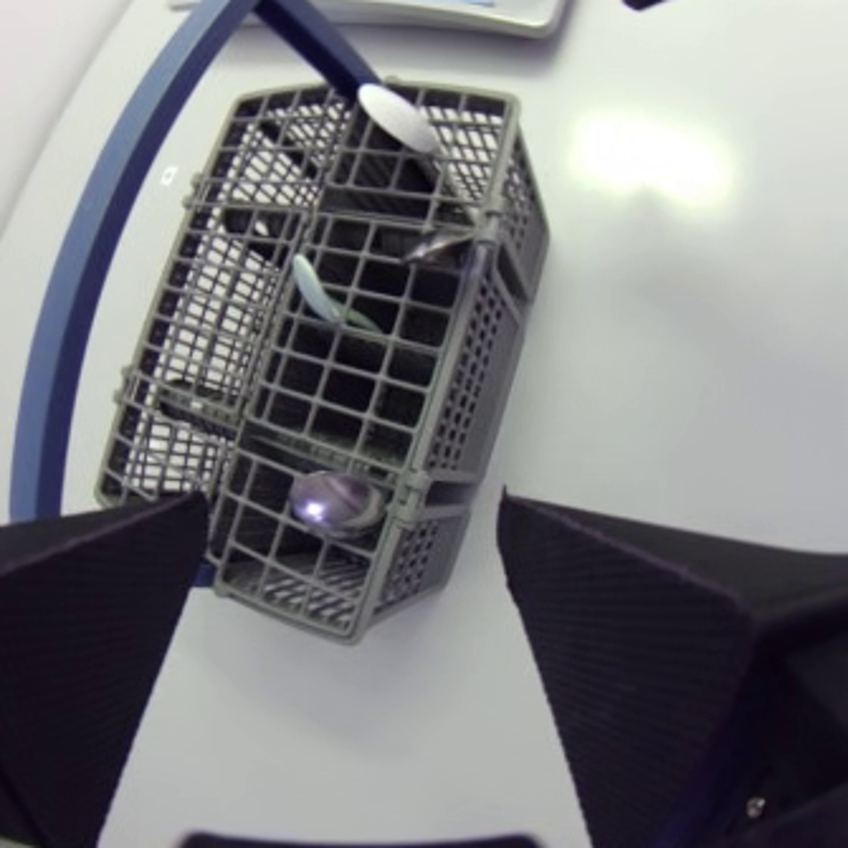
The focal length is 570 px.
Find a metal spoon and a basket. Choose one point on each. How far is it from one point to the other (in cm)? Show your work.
Metal spoon: pixel (330, 497), depth ≈ 18.6 cm
Basket: pixel (330, 327), depth ≈ 21.7 cm
Gap across the image ≈ 5.8 cm
Depth gap = 21.7 − 18.6 = 3.1 cm
Straight-line distance = √(gap across the image² + depth gap²) = √(5.8² + 3.1²) = 6.6 cm
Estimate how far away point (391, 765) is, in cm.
27.4
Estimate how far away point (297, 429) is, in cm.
21.9
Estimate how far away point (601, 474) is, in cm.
27.0
